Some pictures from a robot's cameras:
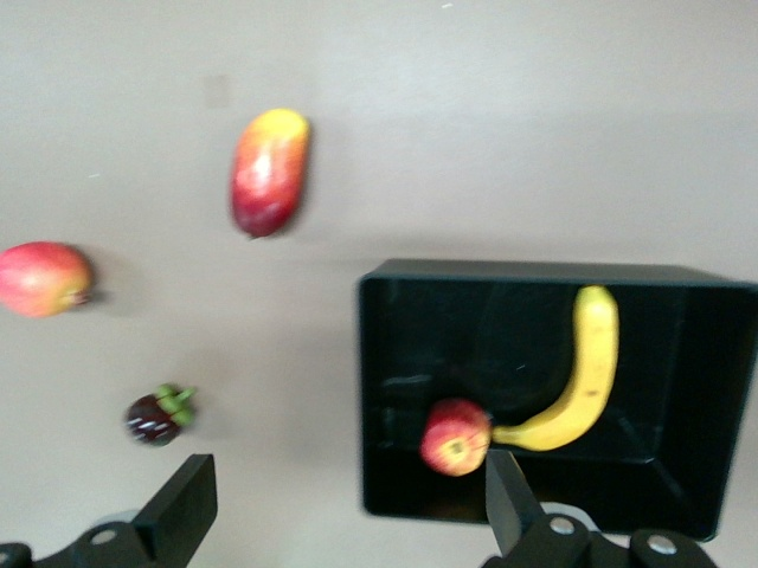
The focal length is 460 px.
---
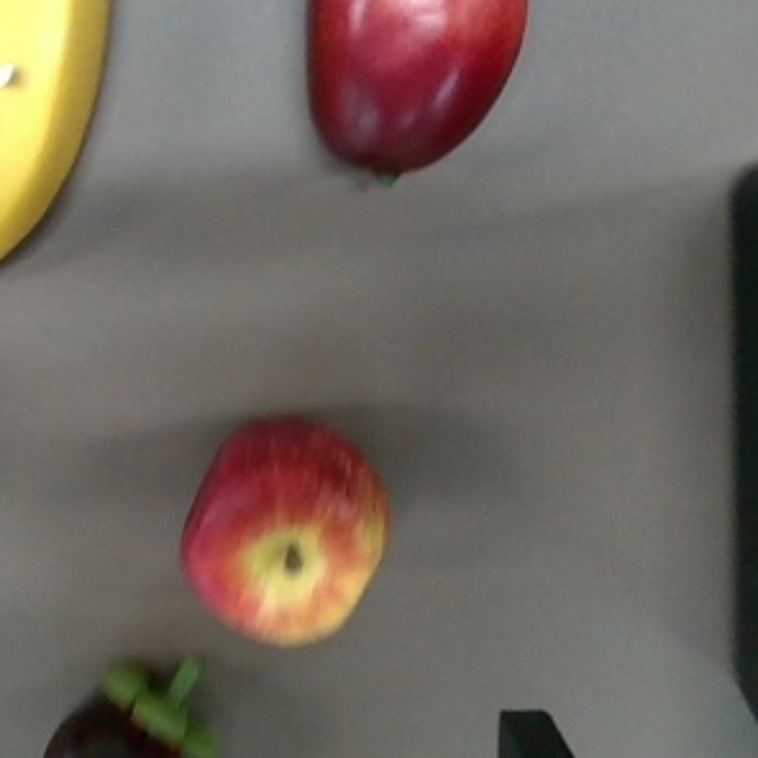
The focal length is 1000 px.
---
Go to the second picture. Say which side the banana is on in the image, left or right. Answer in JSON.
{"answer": "left"}

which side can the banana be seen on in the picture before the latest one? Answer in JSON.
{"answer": "right"}

